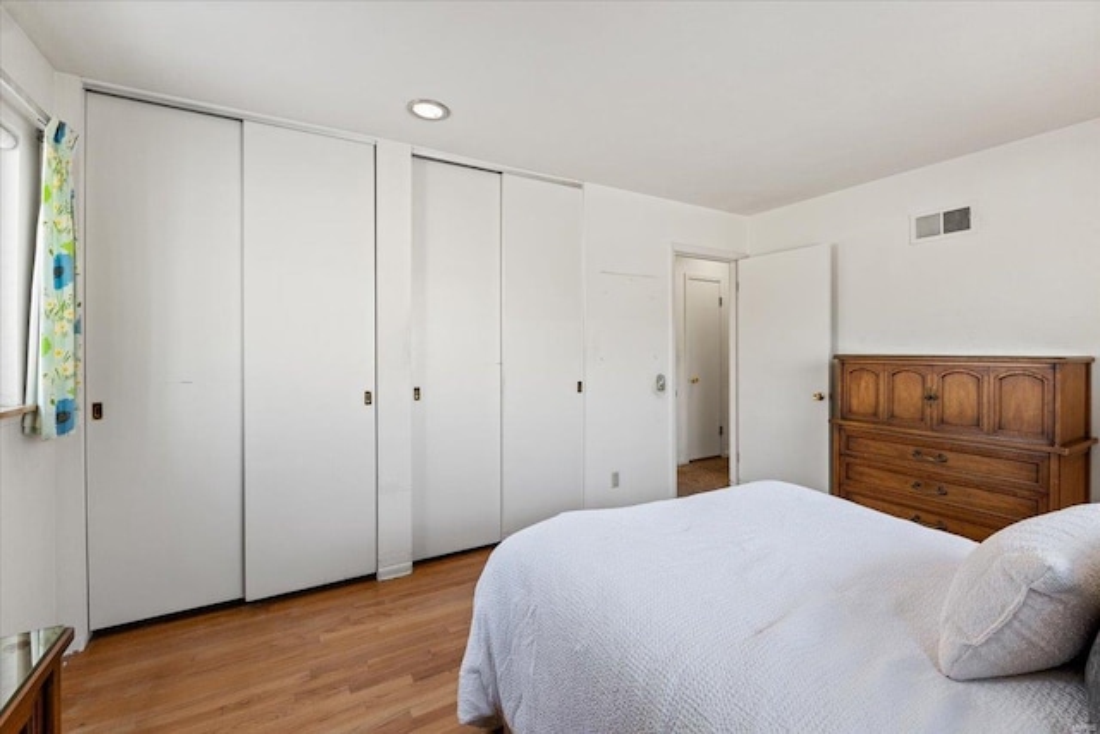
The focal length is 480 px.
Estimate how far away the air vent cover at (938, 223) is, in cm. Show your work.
Edges: (912, 229), (971, 217)
Physical size ≈ 36.2 cm
Size in the image = √((971 − 912)² + (229 − 217)²) = 60 px
Distance = focal length × physical size ÷ size in the image = 480 × 36.2 ÷ 60 = 289.6 cm
